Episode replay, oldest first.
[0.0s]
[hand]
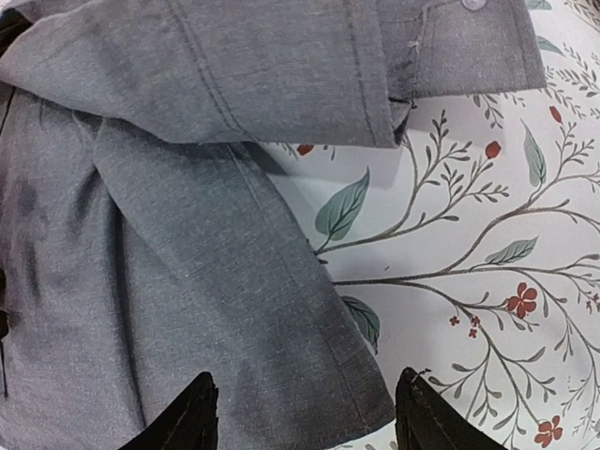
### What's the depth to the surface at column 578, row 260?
11.2 centimetres.

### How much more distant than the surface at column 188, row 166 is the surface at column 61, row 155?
2.4 centimetres.

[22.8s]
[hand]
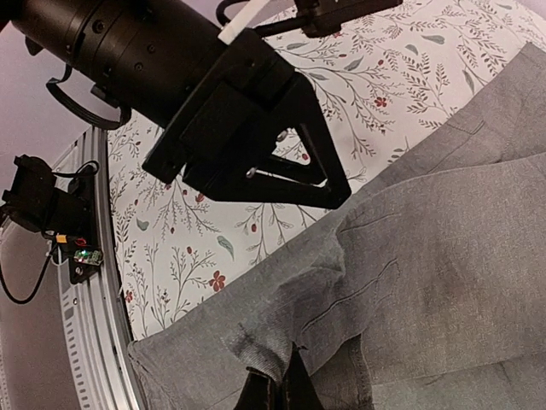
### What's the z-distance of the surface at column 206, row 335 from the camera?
24.4 centimetres.

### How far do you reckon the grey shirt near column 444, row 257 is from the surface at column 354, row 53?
26.3 centimetres.

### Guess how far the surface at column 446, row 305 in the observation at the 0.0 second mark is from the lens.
11.8 centimetres.

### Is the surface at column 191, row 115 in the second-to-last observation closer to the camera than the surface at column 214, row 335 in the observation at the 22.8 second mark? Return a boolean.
True

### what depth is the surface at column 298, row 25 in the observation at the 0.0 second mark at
6.8 centimetres.

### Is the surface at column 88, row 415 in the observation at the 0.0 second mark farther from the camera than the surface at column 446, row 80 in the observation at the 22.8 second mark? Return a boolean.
False

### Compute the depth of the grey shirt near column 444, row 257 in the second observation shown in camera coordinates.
19.7 centimetres.

